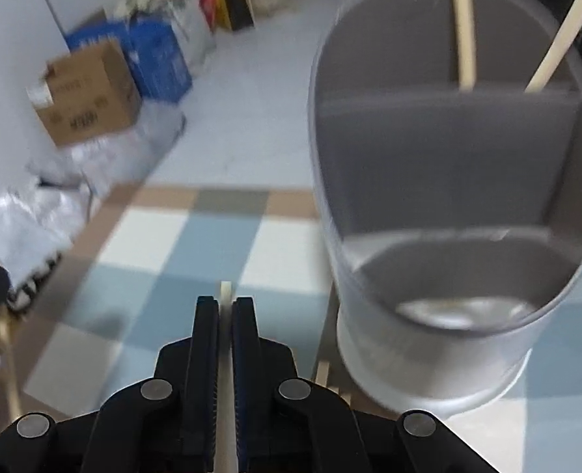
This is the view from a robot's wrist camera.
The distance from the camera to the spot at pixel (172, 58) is 46.7in.
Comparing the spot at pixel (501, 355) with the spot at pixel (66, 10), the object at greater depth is the spot at pixel (66, 10).
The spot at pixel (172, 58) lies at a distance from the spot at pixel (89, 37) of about 11.3in.
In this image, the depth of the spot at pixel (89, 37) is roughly 39.7in.
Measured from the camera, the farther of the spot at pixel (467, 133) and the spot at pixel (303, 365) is the spot at pixel (303, 365).
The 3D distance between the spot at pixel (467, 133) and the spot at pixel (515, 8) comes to 2.3in.
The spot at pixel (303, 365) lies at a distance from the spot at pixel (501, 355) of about 4.7in.
